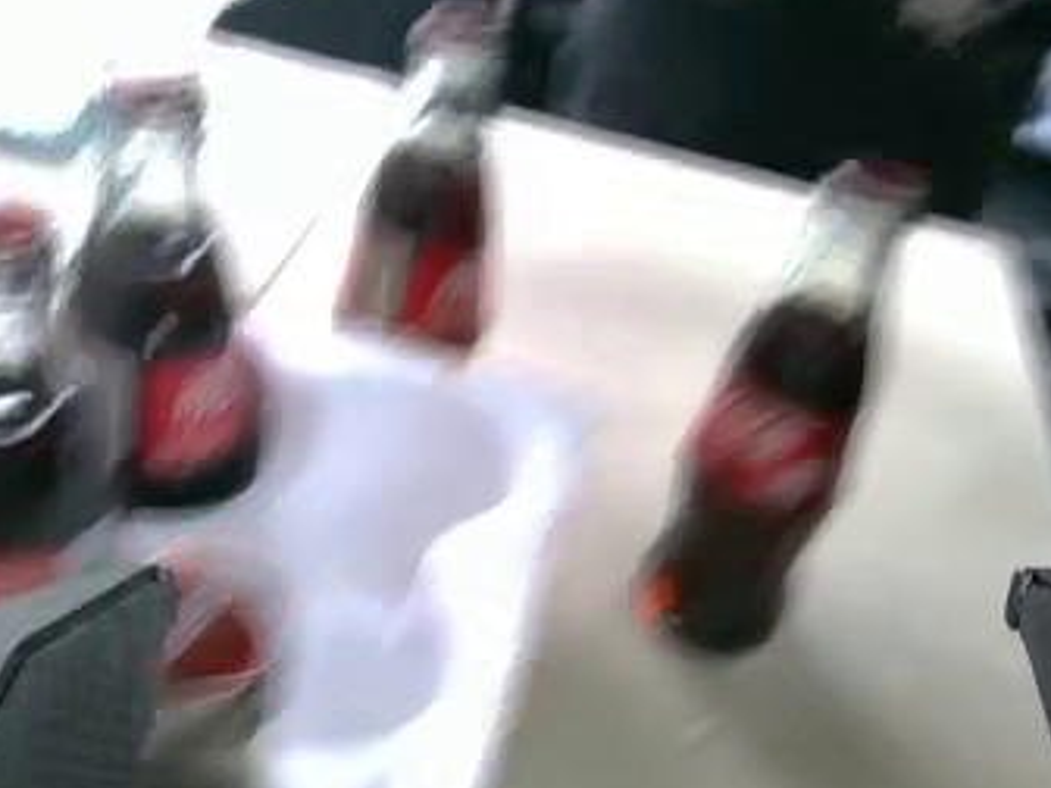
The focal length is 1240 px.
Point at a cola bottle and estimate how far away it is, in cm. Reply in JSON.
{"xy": [151, 292], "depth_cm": 31.3}
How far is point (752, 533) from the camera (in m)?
0.399
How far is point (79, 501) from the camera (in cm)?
27.0
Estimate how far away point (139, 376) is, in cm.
31.9
